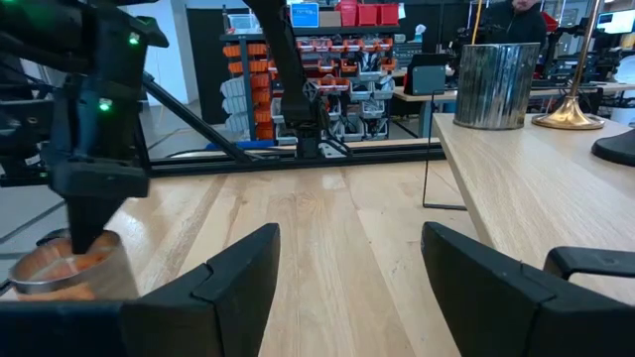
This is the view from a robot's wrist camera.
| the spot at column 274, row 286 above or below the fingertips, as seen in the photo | below |
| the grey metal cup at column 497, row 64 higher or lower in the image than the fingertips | higher |
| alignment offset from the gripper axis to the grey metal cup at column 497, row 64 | right: 17.6 cm / up: 5.1 cm |
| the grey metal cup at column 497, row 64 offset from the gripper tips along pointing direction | 25.7 cm |
